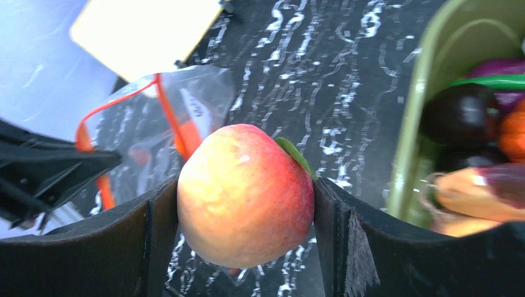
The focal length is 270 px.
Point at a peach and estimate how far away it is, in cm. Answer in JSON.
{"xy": [245, 189], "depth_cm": 11.2}
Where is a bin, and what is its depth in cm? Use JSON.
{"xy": [475, 32], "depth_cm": 24.3}
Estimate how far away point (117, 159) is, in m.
0.28
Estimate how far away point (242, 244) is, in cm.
11.3
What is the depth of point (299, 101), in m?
0.43
